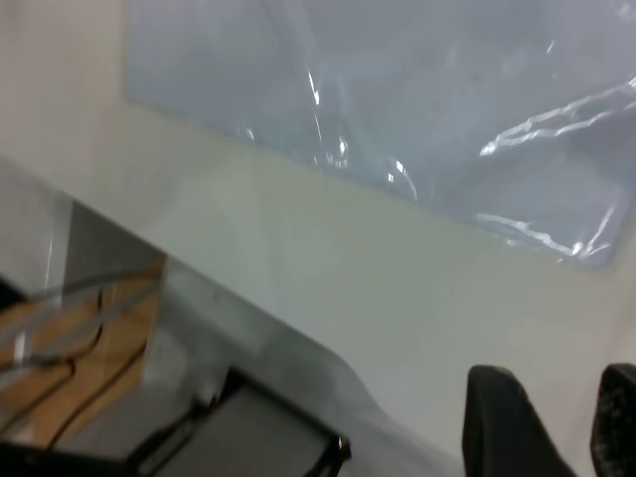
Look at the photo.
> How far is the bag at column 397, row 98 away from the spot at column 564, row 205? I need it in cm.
10.5
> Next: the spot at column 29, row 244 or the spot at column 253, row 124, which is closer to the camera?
spot at column 253, row 124
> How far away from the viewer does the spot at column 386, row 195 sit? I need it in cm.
36.1
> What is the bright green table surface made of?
The table surface isn't bright green; it is a pale, whitish color, and its material isn't clear.
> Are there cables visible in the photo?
Yes, several cables can be seen at the lower left.
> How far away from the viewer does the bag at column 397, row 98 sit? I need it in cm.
33.4
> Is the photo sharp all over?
No, the photo is somewhat blurry, especially in the background at the lower left.
